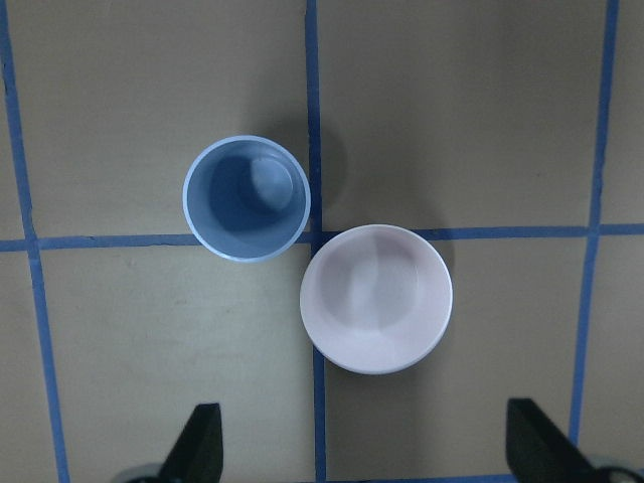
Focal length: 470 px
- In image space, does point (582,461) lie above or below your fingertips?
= below
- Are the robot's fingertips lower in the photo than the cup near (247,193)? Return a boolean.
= true
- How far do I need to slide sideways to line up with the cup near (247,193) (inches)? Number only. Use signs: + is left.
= 3.0
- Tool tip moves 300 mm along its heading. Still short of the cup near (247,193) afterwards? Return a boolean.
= false
